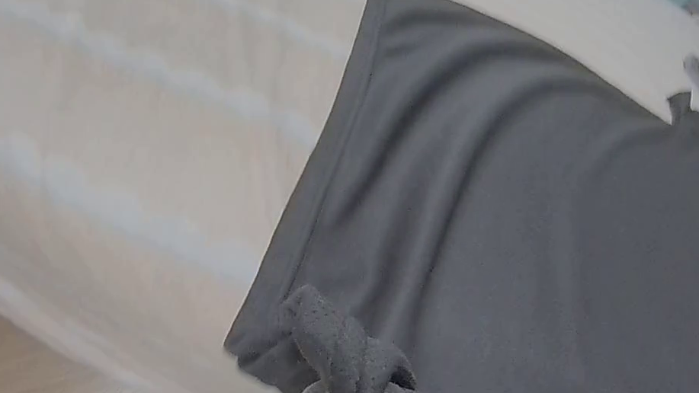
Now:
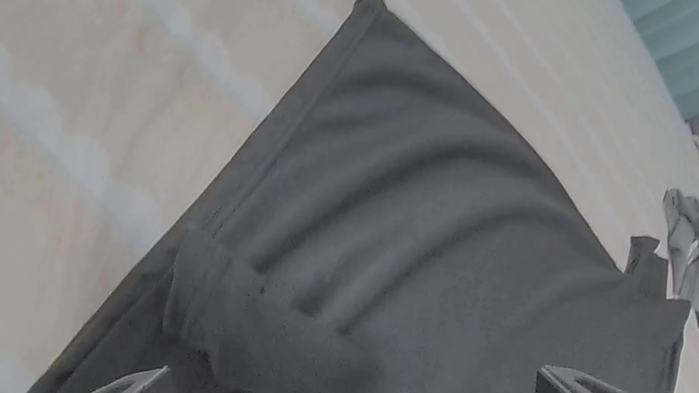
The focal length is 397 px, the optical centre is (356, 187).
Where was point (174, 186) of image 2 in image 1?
[311, 103]
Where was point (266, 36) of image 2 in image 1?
[323, 11]
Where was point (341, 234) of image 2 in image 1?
[434, 111]
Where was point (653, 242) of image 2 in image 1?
[686, 96]
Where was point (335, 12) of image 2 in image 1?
out of view
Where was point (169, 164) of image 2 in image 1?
[301, 92]
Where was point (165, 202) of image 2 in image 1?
[310, 114]
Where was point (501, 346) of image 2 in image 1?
[590, 178]
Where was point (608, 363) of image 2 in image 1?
[691, 192]
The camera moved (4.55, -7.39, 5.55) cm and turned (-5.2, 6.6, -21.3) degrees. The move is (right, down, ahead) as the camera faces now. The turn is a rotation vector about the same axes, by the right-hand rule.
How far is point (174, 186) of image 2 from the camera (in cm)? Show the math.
Same point in image 1: (311, 103)
Lens distortion: too large to triangulate
Depth by eye ≈ 14.9 cm
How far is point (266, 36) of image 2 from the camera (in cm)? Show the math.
Same point in image 1: (323, 11)
Lens distortion: too large to triangulate
Depth by eye ≈ 19.6 cm
